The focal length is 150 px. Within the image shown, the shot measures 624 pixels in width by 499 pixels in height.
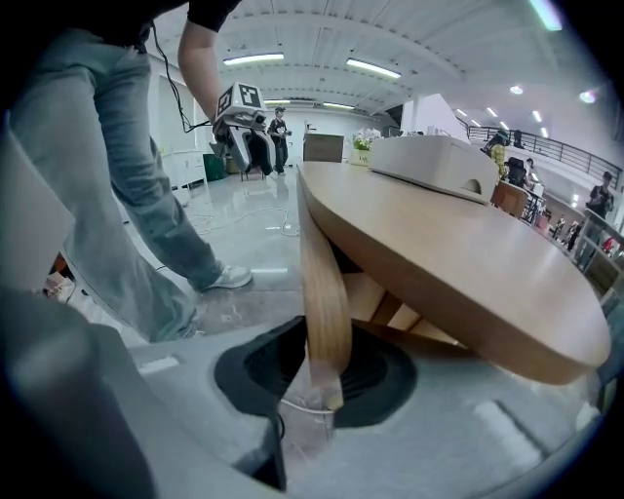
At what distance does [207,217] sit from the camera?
129.1 cm

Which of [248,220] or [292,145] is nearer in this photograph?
[248,220]

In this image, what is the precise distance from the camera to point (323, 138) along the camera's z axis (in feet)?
5.252

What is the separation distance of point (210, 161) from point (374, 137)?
14.502ft

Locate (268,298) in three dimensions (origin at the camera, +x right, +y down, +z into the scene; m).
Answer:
(-0.185, 0.221, 0.571)

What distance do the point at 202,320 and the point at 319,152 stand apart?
6.456 feet

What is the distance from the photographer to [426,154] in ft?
0.608

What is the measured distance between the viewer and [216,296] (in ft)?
1.819

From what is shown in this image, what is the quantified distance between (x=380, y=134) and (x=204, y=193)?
288.8 cm

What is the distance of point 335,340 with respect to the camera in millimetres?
80

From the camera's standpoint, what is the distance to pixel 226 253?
2.661 feet

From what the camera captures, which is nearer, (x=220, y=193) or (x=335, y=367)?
(x=335, y=367)

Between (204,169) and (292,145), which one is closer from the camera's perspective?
(204,169)

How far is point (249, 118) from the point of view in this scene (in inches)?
9.37

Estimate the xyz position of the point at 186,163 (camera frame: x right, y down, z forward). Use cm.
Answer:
(-271.5, -175.3, 233.2)

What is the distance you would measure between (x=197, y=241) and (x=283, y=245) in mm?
507

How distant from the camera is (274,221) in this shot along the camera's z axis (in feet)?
3.939

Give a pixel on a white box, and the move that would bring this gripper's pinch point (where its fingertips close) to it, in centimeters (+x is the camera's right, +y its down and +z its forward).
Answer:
(429,161), offset (19.4, -18.9, 7.7)
